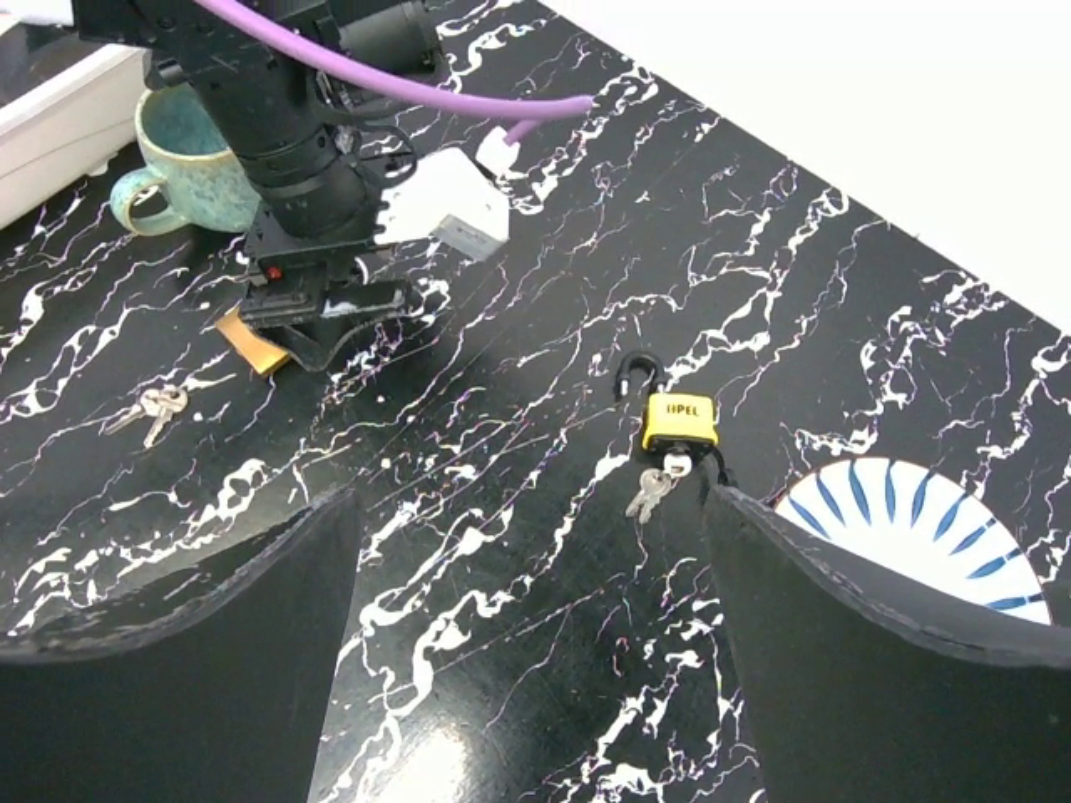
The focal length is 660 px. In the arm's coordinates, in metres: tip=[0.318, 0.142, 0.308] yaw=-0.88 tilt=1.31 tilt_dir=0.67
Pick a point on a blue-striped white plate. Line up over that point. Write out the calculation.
Blue-striped white plate: pixel (882, 509)
Where the gripper would land: (501, 635)
Error right in the image ≈ 0.267 m
Error up in the image ≈ 0.083 m
Image right, in the arm's axes = (cos(yaw), sin(yaw)) = (cos(-0.88), sin(-0.88)) = (0.637, -0.771)
Image up, in the arm's axes = (-sin(yaw), cos(yaw)) = (0.771, 0.637)
Move = error right × image right + error up × image up = 0.267 × (0.637, -0.771) + 0.083 × (0.771, 0.637) = (0.234, -0.153) m
New position = tip + move = (0.318, 0.142) + (0.234, -0.153) = (0.552, -0.011) m
Length of the move = √(0.234² + (-0.153)²) = 0.280 m
Lined up already (within 0.02 m)? 0.280 ≥ 0.02, so no
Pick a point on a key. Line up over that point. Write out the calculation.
Key: pixel (656, 484)
Where the gripper would land: (501, 635)
Error right in the image ≈ 0.107 m
Error up in the image ≈ 0.101 m
Image right, in the arm's axes = (cos(yaw), sin(yaw)) = (cos(-0.88), sin(-0.88)) = (0.637, -0.771)
Image up, in the arm's axes = (-sin(yaw), cos(yaw)) = (0.771, 0.637)
Move = error right × image right + error up × image up = 0.107 × (0.637, -0.771) + 0.101 × (0.771, 0.637) = (0.146, -0.018) m
New position = tip + move = (0.318, 0.142) + (0.146, -0.018) = (0.464, 0.124) m
Length of the move = √(0.146² + (-0.018)²) = 0.147 m
Lined up already (within 0.02 m)? 0.147 ≥ 0.02, so no
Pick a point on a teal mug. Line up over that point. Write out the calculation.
Teal mug: pixel (191, 166)
Where the gripper would land: (501, 635)
Error right in the image ≈ -0.215 m
Error up in the image ≈ 0.285 m
Image right, in the arm's axes = (cos(yaw), sin(yaw)) = (cos(-0.88), sin(-0.88)) = (0.637, -0.771)
Image up, in the arm's axes = (-sin(yaw), cos(yaw)) = (0.771, 0.637)
Move = error right × image right + error up × image up = -0.215 × (0.637, -0.771) + 0.285 × (0.771, 0.637) = (0.083, 0.347) m
New position = tip + move = (0.318, 0.142) + (0.083, 0.347) = (0.401, 0.489) m
Length of the move = √(0.083² + 0.347²) = 0.357 m
Lined up already (within 0.02 m)? 0.357 ≥ 0.02, so no
